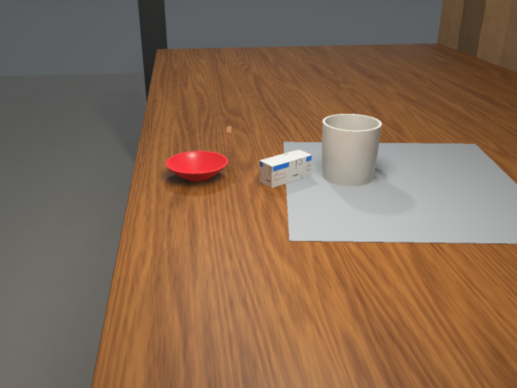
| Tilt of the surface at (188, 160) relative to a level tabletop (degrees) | 42 |
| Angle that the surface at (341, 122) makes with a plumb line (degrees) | 1 |
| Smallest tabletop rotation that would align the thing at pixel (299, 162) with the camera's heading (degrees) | 53 |
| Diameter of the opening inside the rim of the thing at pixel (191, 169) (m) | 0.101 |
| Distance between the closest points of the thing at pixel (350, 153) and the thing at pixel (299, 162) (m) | 0.018 |
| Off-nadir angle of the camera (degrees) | 65 |
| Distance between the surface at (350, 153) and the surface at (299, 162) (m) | 0.092 |
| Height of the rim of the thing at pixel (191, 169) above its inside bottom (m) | 0.026 |
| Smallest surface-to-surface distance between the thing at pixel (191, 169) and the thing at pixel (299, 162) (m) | 0.058 |
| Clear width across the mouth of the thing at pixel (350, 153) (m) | 0.092 |
